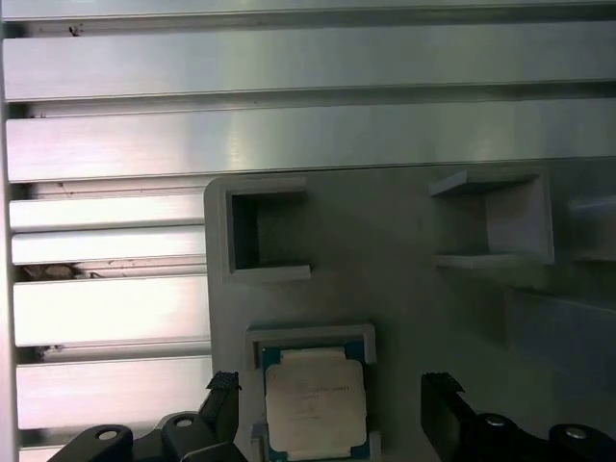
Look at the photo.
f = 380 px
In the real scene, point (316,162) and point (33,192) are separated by 14.1 cm, point to point.
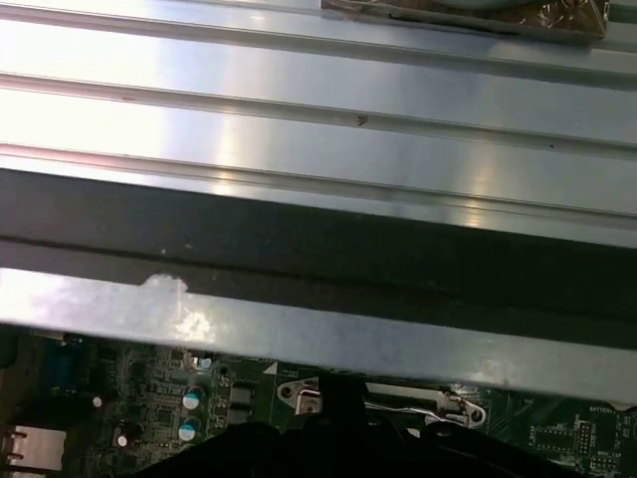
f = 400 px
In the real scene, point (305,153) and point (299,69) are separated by 5.0 cm, point to point.
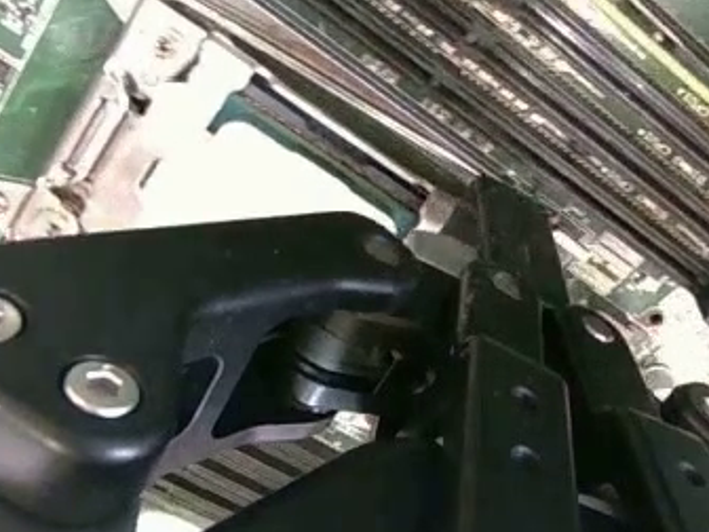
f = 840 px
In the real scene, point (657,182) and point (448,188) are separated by 4.1 cm, point to point.
